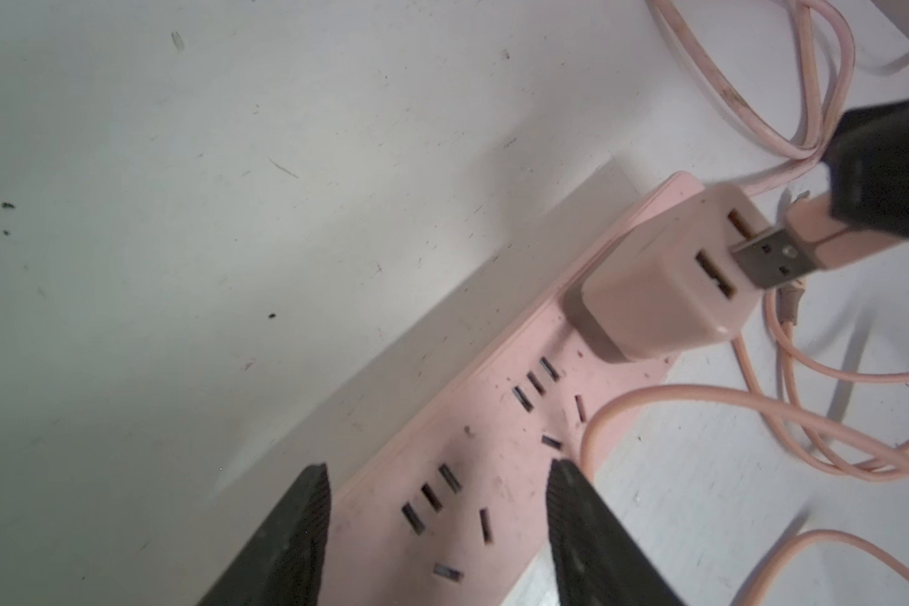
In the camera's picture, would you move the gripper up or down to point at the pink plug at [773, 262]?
up
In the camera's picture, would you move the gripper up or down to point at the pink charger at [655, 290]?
up
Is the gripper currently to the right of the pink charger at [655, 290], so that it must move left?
nope
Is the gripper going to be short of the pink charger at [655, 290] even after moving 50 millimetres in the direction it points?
nope
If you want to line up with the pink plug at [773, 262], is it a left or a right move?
right
